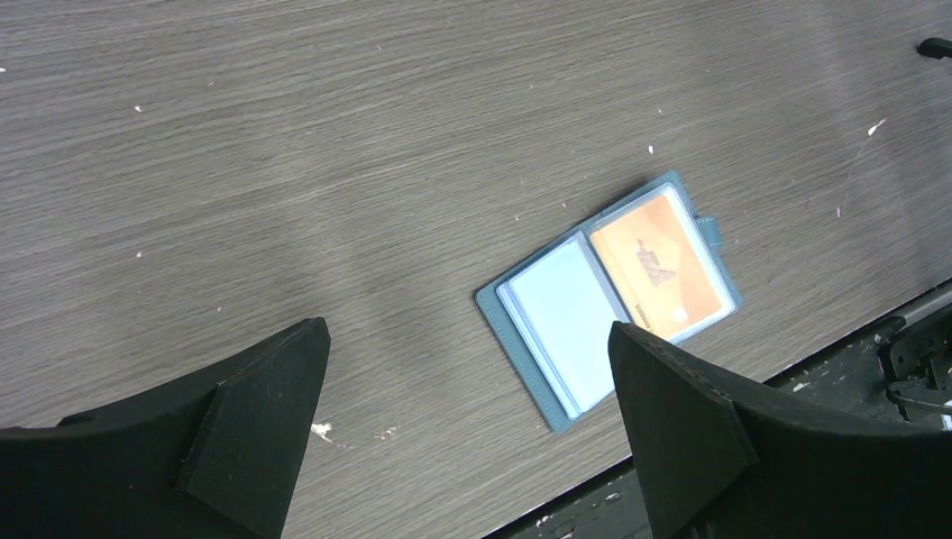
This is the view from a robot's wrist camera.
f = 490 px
the orange credit card @ (659, 272) L/R of the jaws: right
distance from fingertips to the card holder @ (557, 300): 15 cm
forward TCP travel left to the orange credit card @ (659, 272): 12 cm
